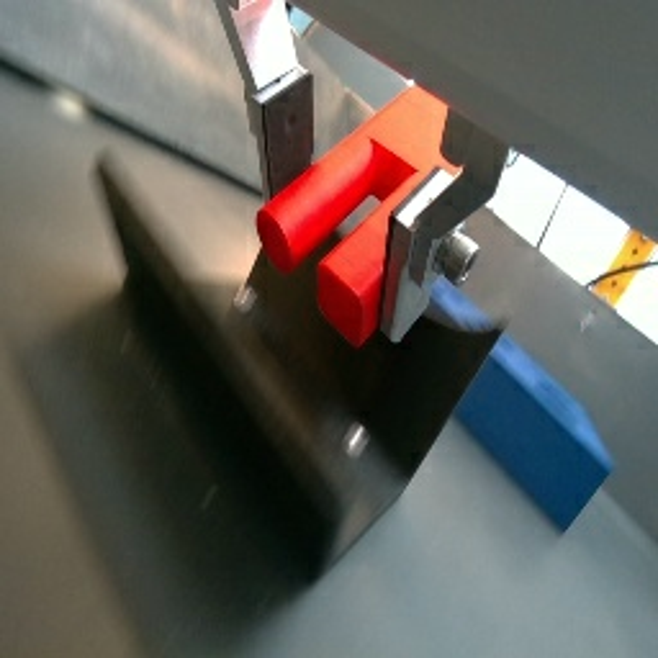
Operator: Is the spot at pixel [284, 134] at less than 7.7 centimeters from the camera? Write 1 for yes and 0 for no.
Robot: 0
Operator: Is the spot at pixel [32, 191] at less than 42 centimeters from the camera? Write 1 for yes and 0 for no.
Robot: 1
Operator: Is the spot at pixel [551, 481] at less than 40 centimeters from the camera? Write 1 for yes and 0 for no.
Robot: 1
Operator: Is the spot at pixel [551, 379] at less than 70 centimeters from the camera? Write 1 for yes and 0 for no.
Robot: 1
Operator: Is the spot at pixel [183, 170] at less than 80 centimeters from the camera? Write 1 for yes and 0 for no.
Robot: 1
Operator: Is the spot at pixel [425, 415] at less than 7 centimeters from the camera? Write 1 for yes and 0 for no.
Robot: 0
